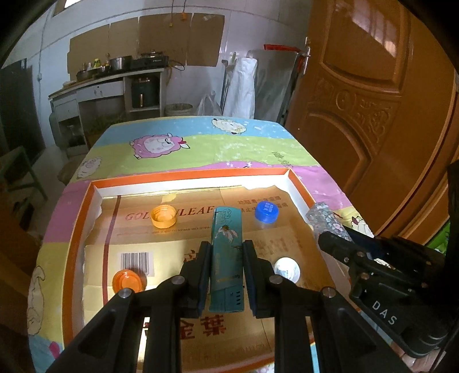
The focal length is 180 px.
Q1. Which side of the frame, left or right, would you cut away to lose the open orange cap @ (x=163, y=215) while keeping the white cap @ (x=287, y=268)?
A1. left

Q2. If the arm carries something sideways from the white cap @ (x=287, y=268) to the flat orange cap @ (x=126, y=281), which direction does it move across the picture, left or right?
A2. left

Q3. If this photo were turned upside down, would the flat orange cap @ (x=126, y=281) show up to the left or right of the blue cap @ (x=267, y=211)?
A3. right

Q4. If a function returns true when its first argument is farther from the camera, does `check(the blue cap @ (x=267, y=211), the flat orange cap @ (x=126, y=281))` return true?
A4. yes

